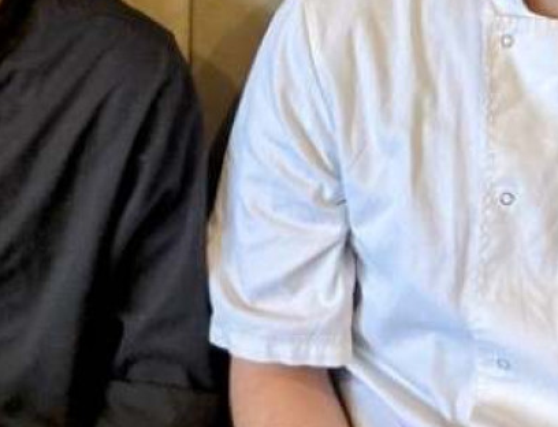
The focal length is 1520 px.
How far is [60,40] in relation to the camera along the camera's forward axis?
4.80 ft

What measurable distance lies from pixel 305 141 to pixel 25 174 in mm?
273

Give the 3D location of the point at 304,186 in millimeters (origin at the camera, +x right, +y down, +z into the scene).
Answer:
(23, -25, 1405)

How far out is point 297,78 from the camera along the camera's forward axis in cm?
141

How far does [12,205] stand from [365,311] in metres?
0.35

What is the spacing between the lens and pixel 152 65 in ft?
4.79

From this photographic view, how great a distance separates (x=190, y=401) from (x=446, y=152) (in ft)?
1.11

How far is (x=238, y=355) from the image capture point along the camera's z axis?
1.43 meters

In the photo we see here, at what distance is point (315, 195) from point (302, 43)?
5.6 inches

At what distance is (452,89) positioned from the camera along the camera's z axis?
1.38 meters

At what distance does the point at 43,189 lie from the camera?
1.45 m

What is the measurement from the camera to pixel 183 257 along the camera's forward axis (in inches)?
57.4

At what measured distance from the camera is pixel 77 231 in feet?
4.75

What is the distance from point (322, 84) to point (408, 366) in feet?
0.90

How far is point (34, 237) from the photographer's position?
57.4 inches

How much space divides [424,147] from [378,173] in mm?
48

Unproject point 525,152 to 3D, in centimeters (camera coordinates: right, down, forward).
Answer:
(22, -5, 136)

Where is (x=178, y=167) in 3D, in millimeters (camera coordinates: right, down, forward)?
(-96, -44, 1457)
